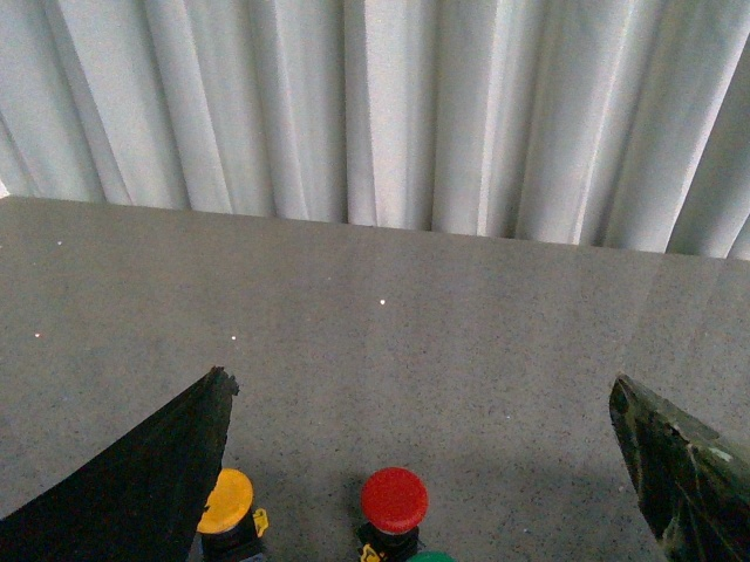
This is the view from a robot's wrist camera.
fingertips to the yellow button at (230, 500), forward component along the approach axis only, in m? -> around 0.089 m
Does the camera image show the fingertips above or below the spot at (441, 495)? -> above
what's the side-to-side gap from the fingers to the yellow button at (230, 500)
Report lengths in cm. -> 9.0 cm to the left
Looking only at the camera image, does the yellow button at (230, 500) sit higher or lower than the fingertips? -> lower
